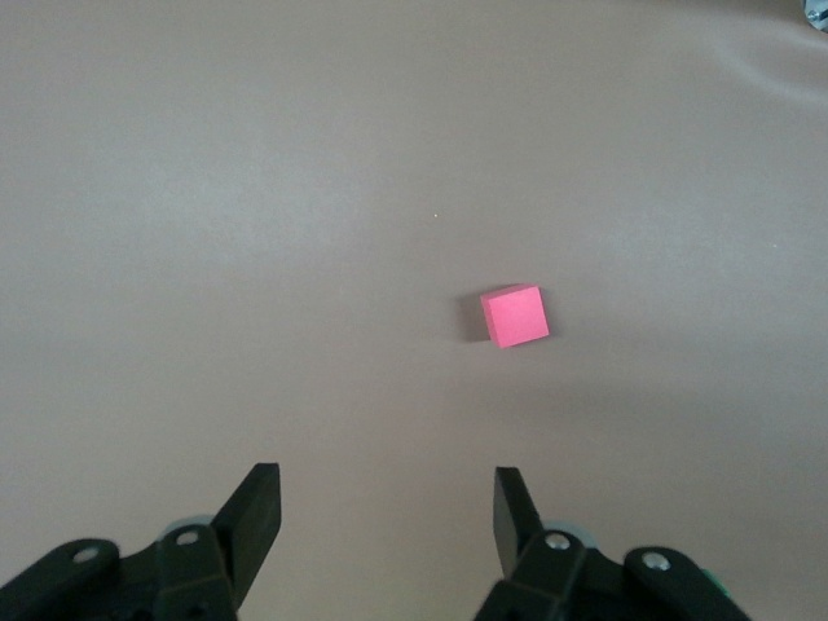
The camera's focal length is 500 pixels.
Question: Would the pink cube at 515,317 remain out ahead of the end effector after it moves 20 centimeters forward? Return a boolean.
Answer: True

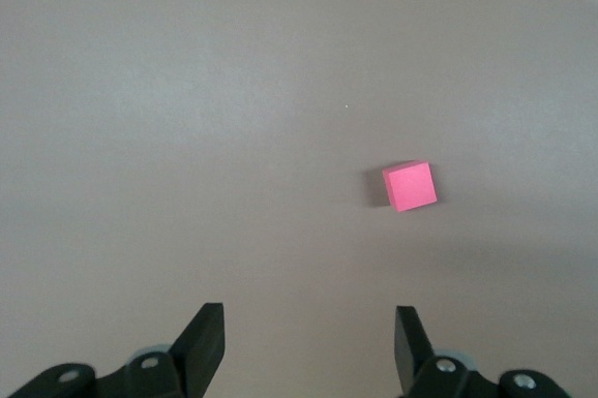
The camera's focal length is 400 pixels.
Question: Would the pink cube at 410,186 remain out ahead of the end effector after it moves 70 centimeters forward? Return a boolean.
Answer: False

